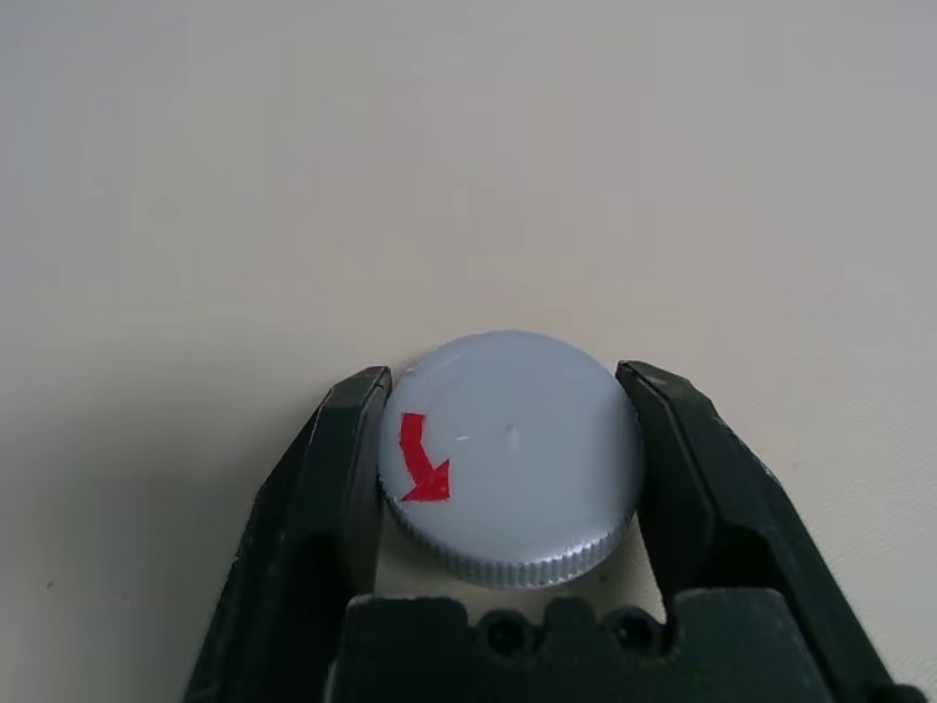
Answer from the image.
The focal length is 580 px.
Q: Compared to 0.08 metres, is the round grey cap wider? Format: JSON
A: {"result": false}
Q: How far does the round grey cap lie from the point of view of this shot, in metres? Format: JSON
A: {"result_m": 0.101}
